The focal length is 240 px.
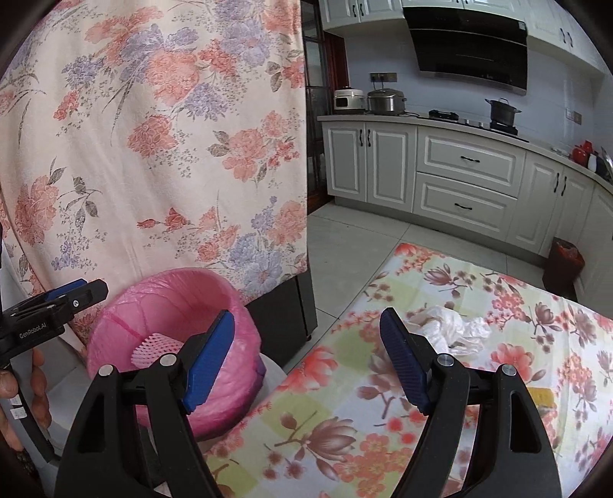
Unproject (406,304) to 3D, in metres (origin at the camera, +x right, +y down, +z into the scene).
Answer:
(0.142, 0.074, 0.315)

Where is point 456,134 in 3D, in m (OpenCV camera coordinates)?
(0.899, -0.718, 1.090)

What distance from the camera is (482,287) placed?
1.017 ft

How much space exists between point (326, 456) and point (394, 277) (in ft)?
0.918

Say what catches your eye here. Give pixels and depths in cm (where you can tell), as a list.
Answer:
- hob (504, 128)
- floral cloth (383, 421): 18.9 cm
- black range hood (467, 42)
- crumpled white plastic bag (448, 330): 21.2 cm
- bin (169, 291): 33.2 cm

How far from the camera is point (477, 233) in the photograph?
4.317ft

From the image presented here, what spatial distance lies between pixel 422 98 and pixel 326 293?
171.2 centimetres

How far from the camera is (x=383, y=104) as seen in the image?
1.374 meters

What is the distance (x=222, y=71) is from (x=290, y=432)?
570 millimetres

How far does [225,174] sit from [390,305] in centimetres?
37.9

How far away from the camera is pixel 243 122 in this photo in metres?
0.412

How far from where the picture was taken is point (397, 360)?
91 millimetres

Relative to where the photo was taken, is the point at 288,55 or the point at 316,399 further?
the point at 288,55

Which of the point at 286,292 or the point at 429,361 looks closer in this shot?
the point at 429,361

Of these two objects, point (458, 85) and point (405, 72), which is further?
point (405, 72)

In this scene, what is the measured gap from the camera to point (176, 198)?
0.352 metres

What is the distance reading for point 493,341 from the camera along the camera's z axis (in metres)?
0.230

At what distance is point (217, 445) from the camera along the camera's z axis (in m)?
0.178
